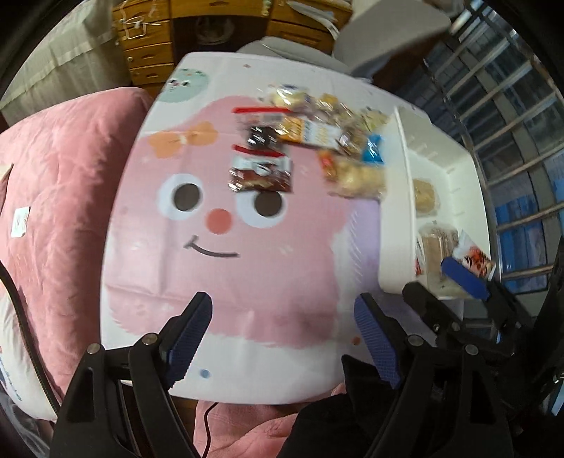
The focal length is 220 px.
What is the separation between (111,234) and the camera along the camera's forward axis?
240mm

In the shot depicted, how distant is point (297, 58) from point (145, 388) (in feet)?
1.922

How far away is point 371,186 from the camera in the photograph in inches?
11.89

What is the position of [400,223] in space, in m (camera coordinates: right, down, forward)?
(0.161, -0.020, 0.261)

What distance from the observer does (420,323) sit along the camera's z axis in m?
0.303

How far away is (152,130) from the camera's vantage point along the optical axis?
281 mm

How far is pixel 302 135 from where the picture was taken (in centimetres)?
30.5

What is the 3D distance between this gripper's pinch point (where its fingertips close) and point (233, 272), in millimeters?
146

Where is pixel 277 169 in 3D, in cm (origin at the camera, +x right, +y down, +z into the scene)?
(-0.4, -9.6, 29.0)

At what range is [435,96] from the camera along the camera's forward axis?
0.509 metres

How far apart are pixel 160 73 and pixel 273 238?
1.351 m

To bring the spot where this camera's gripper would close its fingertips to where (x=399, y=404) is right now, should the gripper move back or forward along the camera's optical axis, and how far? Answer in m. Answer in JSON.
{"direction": "back", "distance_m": 0.087}

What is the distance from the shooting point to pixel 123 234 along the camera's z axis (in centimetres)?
24.4

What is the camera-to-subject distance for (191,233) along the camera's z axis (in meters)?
0.264

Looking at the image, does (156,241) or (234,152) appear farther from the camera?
(234,152)

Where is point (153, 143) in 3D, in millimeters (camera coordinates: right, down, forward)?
(-203, -152, 277)

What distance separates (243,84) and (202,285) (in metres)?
0.364

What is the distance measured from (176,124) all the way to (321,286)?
33.9 centimetres

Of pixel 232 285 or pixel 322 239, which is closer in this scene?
pixel 232 285

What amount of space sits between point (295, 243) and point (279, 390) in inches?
8.10

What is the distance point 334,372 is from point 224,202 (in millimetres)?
283

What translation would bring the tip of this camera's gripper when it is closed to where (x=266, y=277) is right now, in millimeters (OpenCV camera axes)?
(-17, 13, 141)

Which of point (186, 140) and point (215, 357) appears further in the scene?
point (186, 140)

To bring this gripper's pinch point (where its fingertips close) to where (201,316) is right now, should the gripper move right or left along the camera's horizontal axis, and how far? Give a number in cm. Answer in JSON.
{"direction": "left", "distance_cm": 4.0}

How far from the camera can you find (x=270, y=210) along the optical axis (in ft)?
0.953
